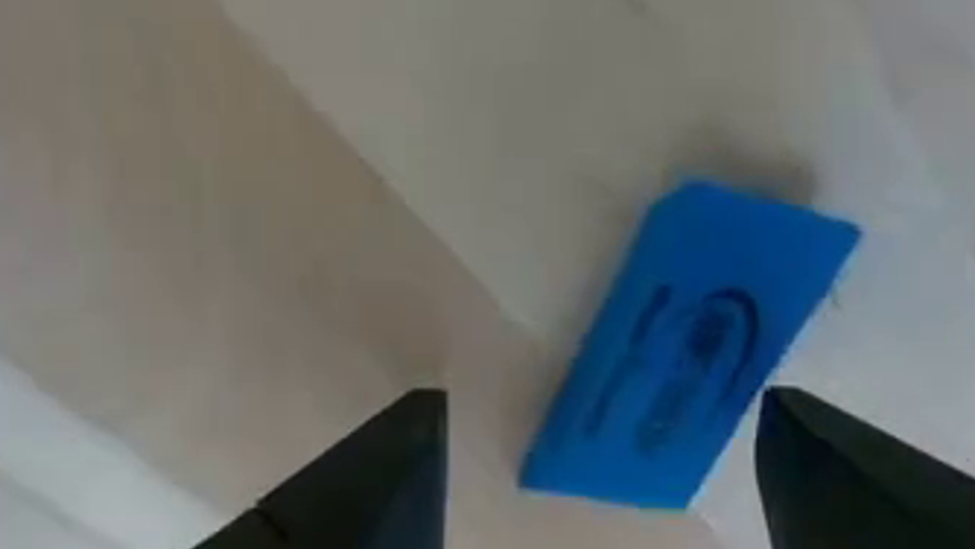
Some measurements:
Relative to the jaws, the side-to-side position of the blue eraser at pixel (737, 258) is 0.014 m to the right.
